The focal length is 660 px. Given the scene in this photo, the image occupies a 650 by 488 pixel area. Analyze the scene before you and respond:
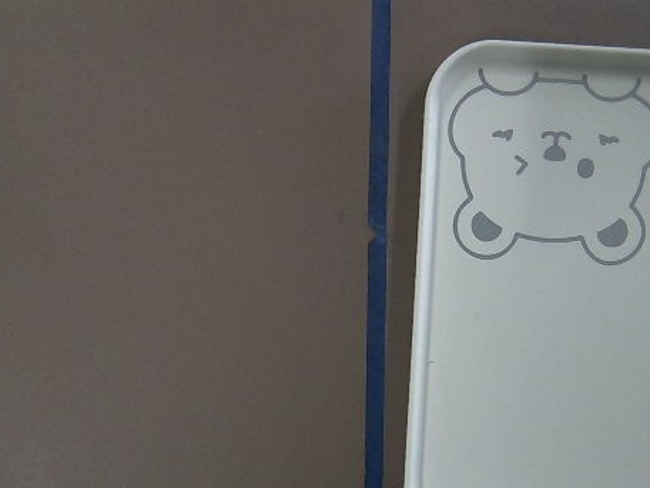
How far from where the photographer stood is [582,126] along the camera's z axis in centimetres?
35.4

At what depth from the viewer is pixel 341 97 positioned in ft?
1.157

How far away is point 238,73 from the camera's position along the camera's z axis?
352 millimetres

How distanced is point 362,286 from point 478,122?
0.106 metres

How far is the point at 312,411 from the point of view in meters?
0.353

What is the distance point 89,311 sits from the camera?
0.351 meters

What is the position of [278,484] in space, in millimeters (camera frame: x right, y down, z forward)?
(-25, 130, 353)

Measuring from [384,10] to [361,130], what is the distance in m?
0.063

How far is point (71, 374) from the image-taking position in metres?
0.351

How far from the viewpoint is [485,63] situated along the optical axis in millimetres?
350

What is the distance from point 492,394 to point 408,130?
0.148 metres

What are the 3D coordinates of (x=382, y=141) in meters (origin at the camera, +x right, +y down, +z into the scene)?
(0.031, -0.054, 0.353)

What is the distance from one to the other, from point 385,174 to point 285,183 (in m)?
0.053

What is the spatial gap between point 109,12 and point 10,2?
0.168 feet

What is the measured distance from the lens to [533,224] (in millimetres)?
354

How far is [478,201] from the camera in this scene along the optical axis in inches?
13.90

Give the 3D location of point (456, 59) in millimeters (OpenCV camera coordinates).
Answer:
(68, -94, 345)

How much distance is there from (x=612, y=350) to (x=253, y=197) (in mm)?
209
